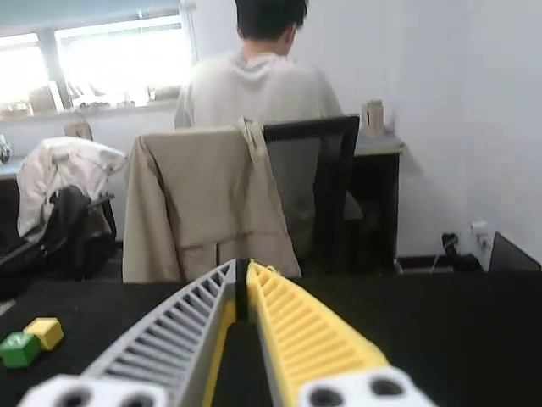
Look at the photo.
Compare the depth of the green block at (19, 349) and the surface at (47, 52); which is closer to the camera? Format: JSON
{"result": "green block at (19, 349)"}
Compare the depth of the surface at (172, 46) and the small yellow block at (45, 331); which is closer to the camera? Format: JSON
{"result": "small yellow block at (45, 331)"}
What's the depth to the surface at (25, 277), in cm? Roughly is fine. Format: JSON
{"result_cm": 125}
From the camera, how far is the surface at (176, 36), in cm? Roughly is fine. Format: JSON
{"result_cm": 203}
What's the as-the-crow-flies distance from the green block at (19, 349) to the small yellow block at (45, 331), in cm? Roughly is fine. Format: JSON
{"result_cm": 4}
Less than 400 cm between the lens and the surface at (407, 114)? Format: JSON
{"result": true}
